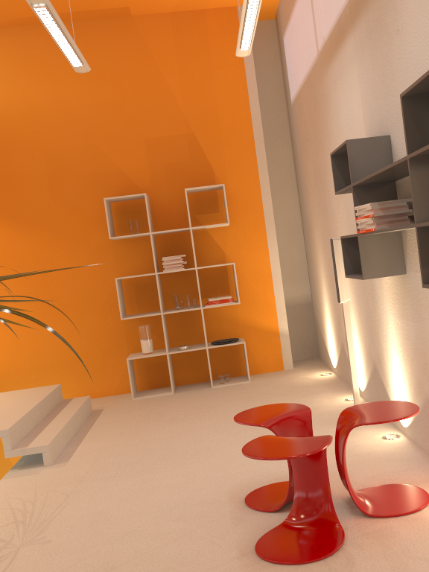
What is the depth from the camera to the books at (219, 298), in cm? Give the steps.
Opposite edges: (207, 299), (232, 298)
Real span across the line of sight ≈ 25.3 cm
Span in pixels = sqrt((232 - 207)^2 + (299 - 298)^2) = 25 px
Focal length ≈ 660 px
Distance = focal length * real span / span in pixels = 660 * 25.3 / 25 = 667.9 cm
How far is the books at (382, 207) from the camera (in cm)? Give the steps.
Opposite edges: (355, 210), (408, 205)
Real span across the line of sight ≈ 28.4 cm
Span in pixels = sqrt((408 - 355)^2 + (210 - 205)^2) = 53 px
Distance = focal length * real span / span in pixels = 660 * 28.4 / 53 = 353.7 cm
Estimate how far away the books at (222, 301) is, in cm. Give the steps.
Opposite edges: (206, 303), (234, 300)
Real span across the line of sight ≈ 28.5 cm
Span in pixels = sqrt((234 - 206)^2 + (303 - 300)^2) = 28 px
Distance = focal length * real span / span in pixels = 660 * 28.5 / 28 = 671.8 cm
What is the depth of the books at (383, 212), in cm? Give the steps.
Opposite edges: (355, 215), (409, 209)
Real span across the line of sight ≈ 28.3 cm
Span in pixels = sqrt((409 - 355)^2 + (215 - 209)^2) = 54 px
Distance = focal length * real span / span in pixels = 660 * 28.3 / 54 = 345.9 cm
